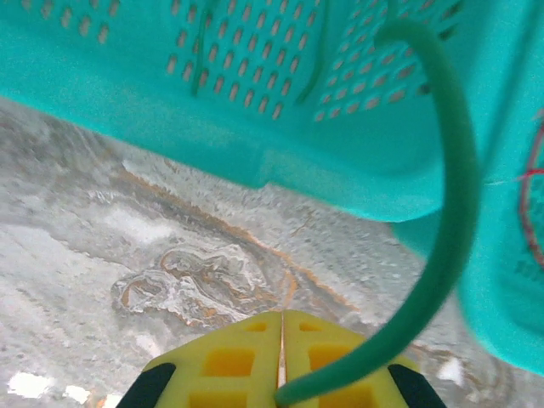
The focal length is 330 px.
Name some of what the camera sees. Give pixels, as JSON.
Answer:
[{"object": "green cable", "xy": [450, 212]}]

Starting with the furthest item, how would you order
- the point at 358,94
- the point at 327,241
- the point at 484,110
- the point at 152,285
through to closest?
1. the point at 327,241
2. the point at 152,285
3. the point at 358,94
4. the point at 484,110

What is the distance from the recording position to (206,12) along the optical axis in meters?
0.183

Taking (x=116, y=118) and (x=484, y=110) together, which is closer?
(x=116, y=118)

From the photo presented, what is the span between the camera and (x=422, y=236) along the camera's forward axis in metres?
0.200

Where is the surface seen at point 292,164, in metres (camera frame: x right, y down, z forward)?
(0.004, -0.011, 0.089)

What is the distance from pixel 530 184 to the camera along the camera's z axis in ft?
0.783

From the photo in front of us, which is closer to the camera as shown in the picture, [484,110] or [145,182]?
[484,110]

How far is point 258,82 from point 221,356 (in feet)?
0.512

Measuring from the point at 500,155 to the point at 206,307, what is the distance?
156mm

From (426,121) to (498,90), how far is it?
0.023m

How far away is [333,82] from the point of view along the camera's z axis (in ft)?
0.609

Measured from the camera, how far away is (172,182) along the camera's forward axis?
0.182m

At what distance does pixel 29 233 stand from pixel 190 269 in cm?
8.2

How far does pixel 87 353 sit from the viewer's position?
0.565 ft

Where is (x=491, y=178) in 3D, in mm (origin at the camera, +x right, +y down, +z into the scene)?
(69, -8, 106)

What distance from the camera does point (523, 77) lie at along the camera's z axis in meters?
0.108

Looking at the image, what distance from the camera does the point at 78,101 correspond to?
7.6 cm
